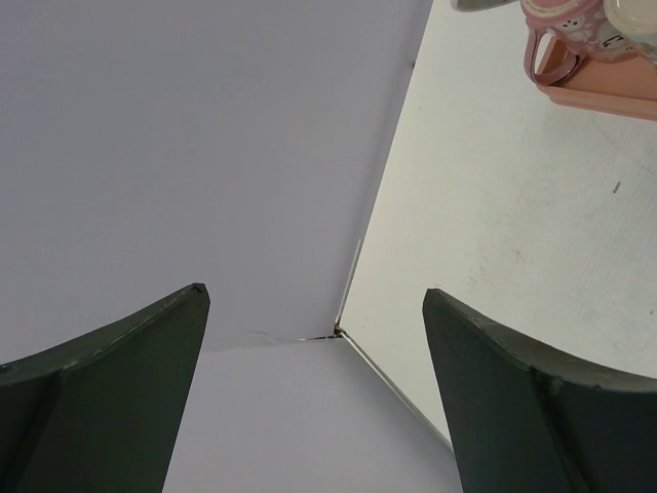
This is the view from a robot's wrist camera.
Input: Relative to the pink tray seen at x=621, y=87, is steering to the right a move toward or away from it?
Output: Toward.
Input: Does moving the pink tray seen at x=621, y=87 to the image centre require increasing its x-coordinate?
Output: No.
